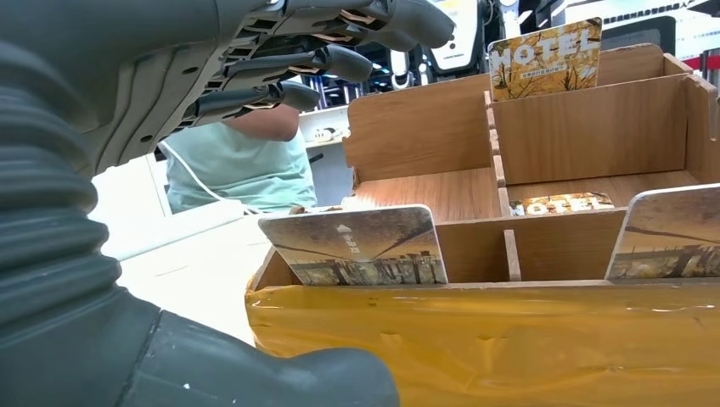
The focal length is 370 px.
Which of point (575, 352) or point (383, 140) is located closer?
point (575, 352)

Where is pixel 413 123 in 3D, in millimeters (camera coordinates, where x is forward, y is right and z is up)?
(253, 36, 57)

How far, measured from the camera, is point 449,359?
0.405 ft

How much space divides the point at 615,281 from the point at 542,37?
136 millimetres

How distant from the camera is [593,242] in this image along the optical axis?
0.129 m

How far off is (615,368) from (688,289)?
0.102 ft

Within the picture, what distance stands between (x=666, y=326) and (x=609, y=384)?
2.5cm

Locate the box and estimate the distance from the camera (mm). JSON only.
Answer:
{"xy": [425, 126], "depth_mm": 251}

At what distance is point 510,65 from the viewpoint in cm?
19.7

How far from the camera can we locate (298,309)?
0.135 metres

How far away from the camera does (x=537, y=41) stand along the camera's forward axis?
0.613 feet

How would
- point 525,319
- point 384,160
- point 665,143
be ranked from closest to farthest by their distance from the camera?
point 525,319
point 665,143
point 384,160

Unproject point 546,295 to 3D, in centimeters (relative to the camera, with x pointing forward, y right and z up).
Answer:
(10.9, 5.6, -2.7)

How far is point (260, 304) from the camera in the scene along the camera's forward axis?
0.459ft

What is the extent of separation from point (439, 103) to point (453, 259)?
0.440ft

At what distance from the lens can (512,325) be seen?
11.4 cm

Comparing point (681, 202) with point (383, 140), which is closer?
point (681, 202)

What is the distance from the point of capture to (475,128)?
242 mm
